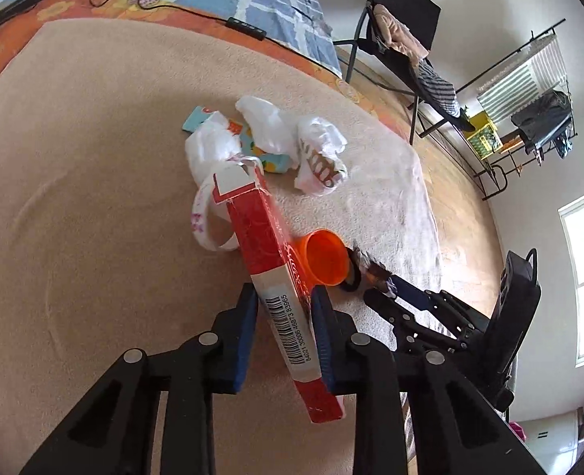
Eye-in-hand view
Prompt: How far away does the flat red cardboard box near x=270, y=272 sit from the point where this was shot?
Response: Around 10.3 centimetres.

Prompt: Is the spot at x=120, y=368 further back in the scene than the spot at x=284, y=421? Reply YES or NO.
Response: NO

Prompt: Please identify which of the spot at x=420, y=45 and the spot at x=436, y=190 is nearest the camera.
Response: The spot at x=420, y=45 sits closer.

Prompt: Work out which of the spot at x=199, y=113 and the spot at x=455, y=262 is closer to the camera.
Response: I'd say the spot at x=199, y=113.

Prompt: What is the direct line distance between the flat red cardboard box near x=270, y=272 and the spot at x=284, y=421?
Response: Straight line: 13.0 centimetres.

Prompt: Depth estimate for the spot at x=475, y=372, please.
Response: 12.2 centimetres from the camera.

Prompt: How far from the spot at x=475, y=372 is the spot at x=455, y=262?
Response: I get 124.9 centimetres.

